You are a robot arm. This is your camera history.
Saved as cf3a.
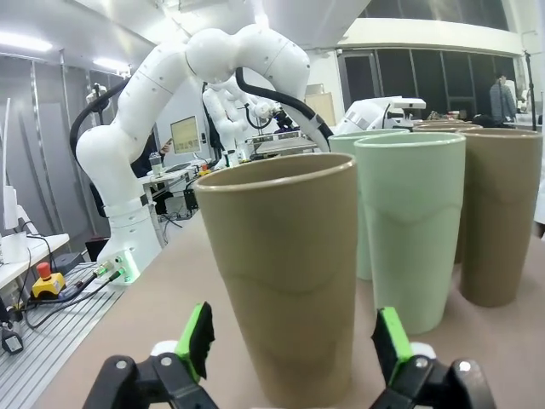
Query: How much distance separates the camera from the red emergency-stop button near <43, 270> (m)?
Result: 0.65 metres
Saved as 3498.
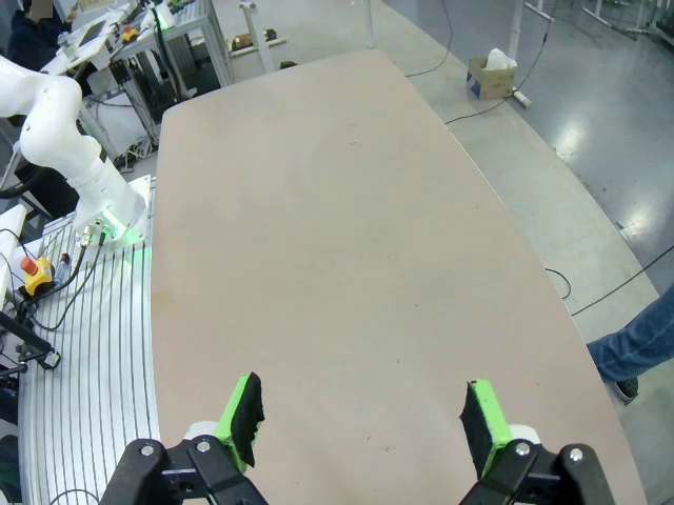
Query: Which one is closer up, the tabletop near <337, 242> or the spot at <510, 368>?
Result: The spot at <510, 368>
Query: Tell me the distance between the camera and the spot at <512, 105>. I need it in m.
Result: 2.11 metres
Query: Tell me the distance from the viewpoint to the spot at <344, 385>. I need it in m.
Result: 0.46 metres
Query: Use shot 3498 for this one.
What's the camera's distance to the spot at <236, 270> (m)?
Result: 0.58 metres
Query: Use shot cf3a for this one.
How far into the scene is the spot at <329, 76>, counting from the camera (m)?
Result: 5.11 metres
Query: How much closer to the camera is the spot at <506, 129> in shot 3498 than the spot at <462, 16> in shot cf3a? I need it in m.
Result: 2.55 metres
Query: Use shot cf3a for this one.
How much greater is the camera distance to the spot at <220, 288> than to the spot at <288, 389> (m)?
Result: 0.20 metres
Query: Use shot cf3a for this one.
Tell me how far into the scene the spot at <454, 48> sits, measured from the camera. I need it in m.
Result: 4.76 metres
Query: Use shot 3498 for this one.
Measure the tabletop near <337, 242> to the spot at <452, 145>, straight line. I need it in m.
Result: 0.30 metres
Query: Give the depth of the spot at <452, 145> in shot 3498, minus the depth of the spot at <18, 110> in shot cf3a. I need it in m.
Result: -1.68 metres
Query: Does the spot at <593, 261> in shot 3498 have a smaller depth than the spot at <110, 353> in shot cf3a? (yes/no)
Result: No
